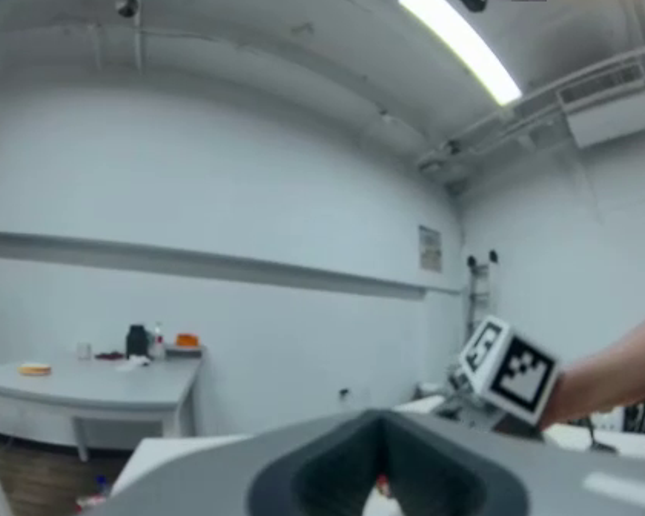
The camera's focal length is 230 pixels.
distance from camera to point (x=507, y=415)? Approx. 12.1 centimeters.
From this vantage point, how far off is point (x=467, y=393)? Approx. 17.4 centimeters.
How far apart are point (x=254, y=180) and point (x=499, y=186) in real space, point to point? Approx. 287.6 centimeters.
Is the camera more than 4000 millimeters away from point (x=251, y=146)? No.
